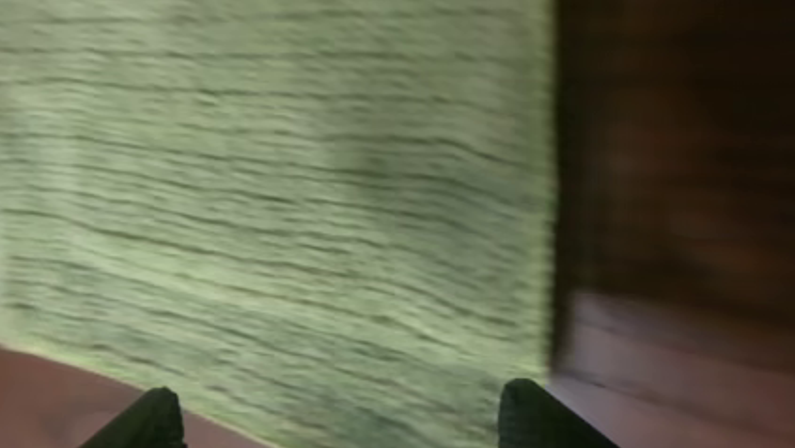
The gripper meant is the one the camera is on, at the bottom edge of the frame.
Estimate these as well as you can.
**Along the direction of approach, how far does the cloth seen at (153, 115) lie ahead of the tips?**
~6.9 centimetres

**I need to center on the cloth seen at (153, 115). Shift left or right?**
Left

